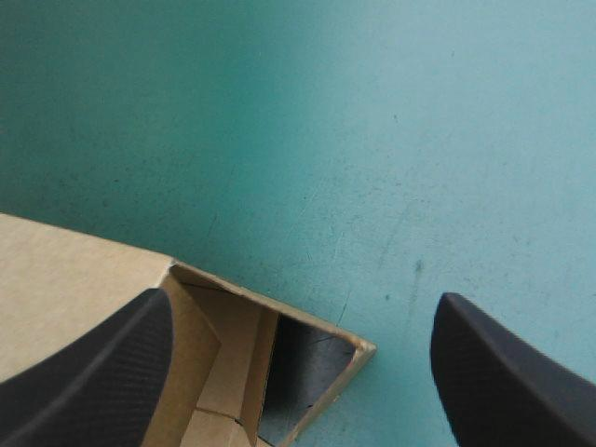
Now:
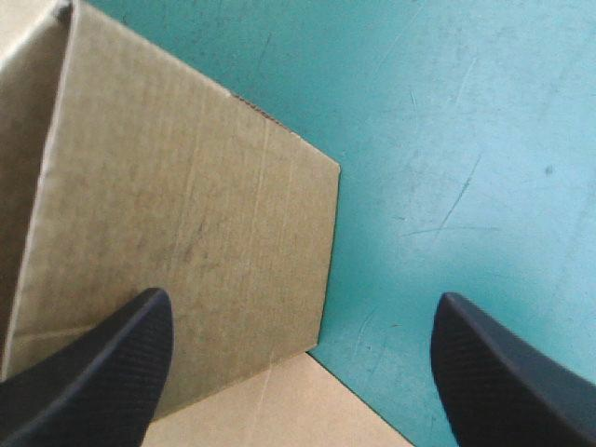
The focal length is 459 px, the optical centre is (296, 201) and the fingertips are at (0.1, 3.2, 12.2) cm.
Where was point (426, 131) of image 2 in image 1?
[318, 276]
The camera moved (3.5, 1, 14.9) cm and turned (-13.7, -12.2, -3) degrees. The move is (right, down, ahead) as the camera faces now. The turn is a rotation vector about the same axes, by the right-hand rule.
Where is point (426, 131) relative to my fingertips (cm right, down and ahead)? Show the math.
In image 1: (318, 276)
Lens distortion: small
With the camera's turn undone = (318, 276) rotated by (13.7, 12.2, 3) degrees = (417, 169)
Parallax in y = 169 − 131 = 38 px
Pixels from centre = 169 − 201 = -32 px
Depth = (focal length × move down − pixels from centre × move ahead) ÷ parallax = (459 × 1 − (-32) × 14.9) ÷ 38 = (459 − (-476.8)) ÷ 38 = 935.8 ÷ 38 = 24.6 cm
Right of the camera = (x − centre x) × depth ÷ focal length = (426 − 296) × 24.6 ÷ 459 = 7.0 cm
Down from the camera = (y − centre y) × depth ÷ focal length = (131 − 201) × 24.6 ÷ 459 = -3.8 cm
Offset = (right, down, depth) − fingertips = (7.0, -3.8, 24.6) − (0.1, 3.2, 12.2) = (6.9, -7.0, 12.4) cm
Between the fingers? no
